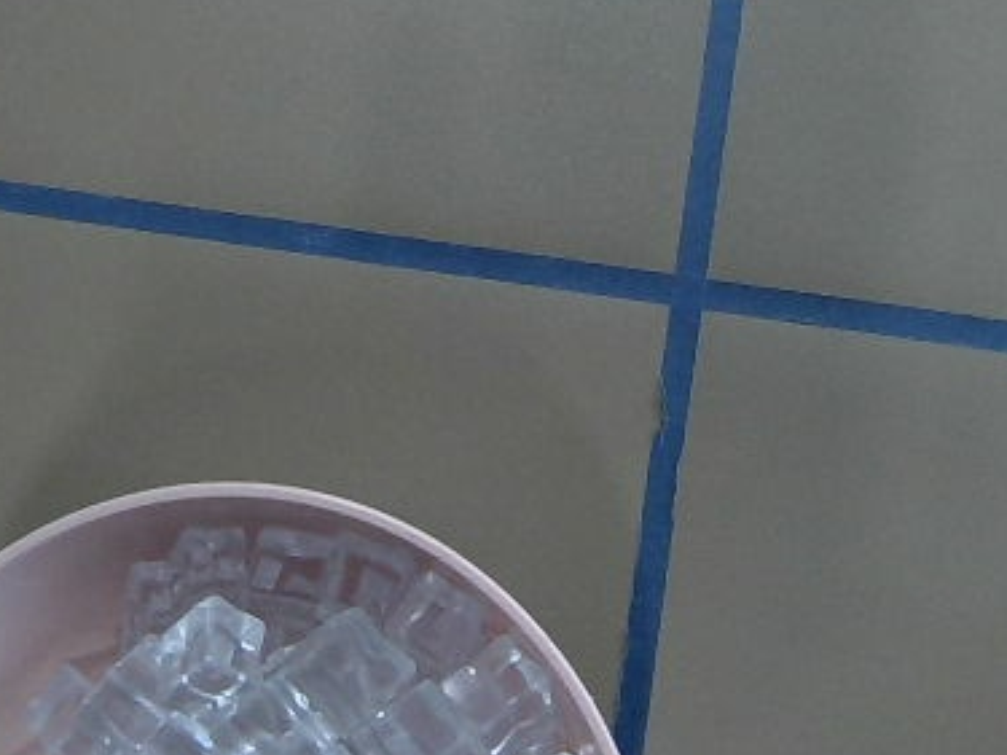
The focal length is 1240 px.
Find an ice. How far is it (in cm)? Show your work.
Position in the image: (439, 619)
Edge pixels: (405, 591), (471, 657)
Apparent size = √((471 - 405)² + (657 - 591)²) = 93 px
Real size ≈ 2.5 cm
Distance from the camera = focal length × real size / apparent size = 1240 × 2.5 / 93 = 33.3 cm
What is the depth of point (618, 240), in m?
0.398
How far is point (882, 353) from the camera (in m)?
0.389
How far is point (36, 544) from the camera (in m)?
0.300
